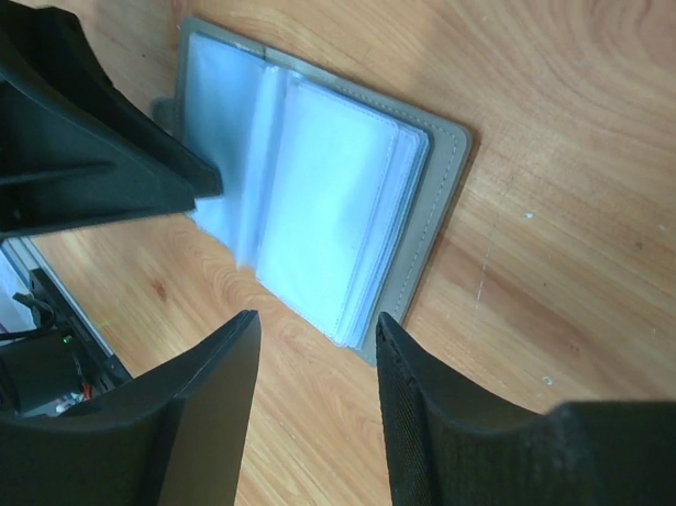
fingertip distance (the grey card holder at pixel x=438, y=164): 6.7 cm
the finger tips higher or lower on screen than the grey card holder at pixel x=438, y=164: lower
